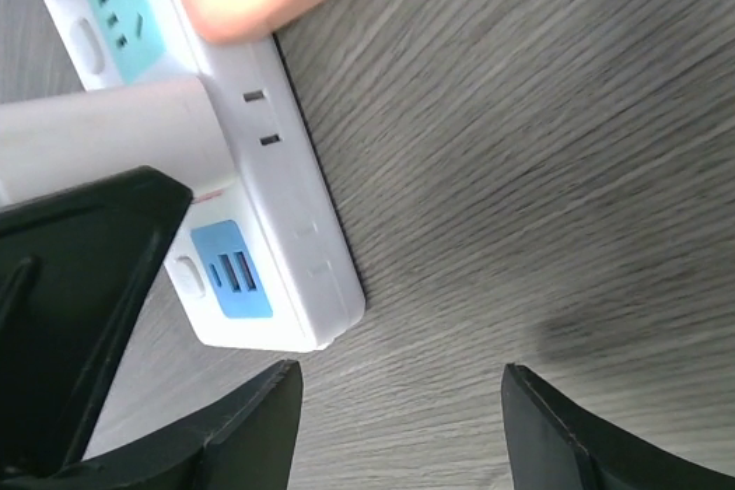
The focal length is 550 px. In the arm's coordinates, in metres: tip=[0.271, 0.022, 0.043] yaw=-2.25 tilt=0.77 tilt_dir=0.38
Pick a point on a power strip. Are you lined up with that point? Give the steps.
Power strip: pixel (125, 31)
Going straight down, the gripper lands at: (461, 326)
Error right in the image ≈ -0.101 m
Error up in the image ≈ 0.079 m
Image right, in the arm's axes = (cos(yaw), sin(yaw)) = (cos(-2.25), sin(-2.25)) = (-0.628, -0.778)
Image up, in the arm's axes = (-sin(yaw), cos(yaw)) = (0.778, -0.628)
Move = error right * image right + error up * image up = -0.101 * (-0.628, -0.778) + 0.079 * (0.778, -0.628) = (0.125, 0.029) m
Goal = tip + move = (0.271, 0.022) + (0.125, 0.029) = (0.396, 0.051) m
Length of the move = sqrt(0.125^2 + 0.029^2) = 0.128 m
Lined up (within 0.02 m)? 0.128 >= 0.02, so no
